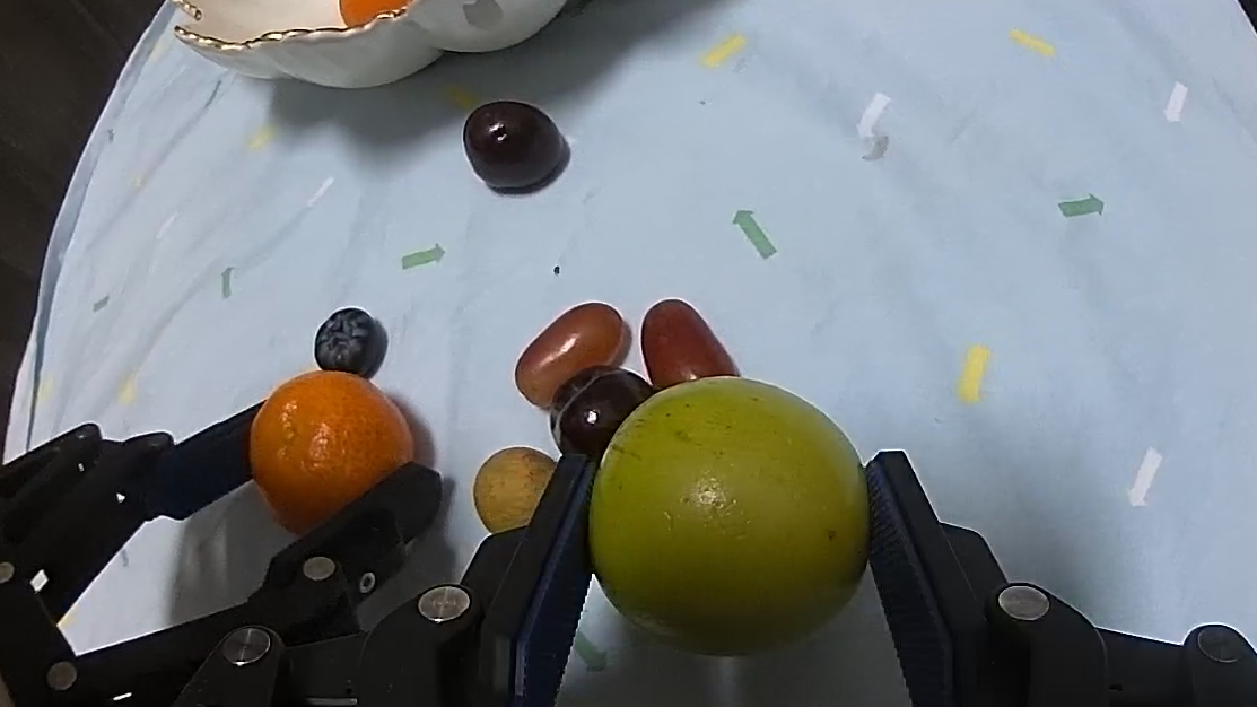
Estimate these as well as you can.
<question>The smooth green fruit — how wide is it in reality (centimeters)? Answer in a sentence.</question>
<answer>The real width of the smooth green fruit is roughly 4 centimeters.</answer>
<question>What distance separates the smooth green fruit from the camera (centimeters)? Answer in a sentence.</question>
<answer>The range from the camera to the smooth green fruit is 9 centimeters.</answer>
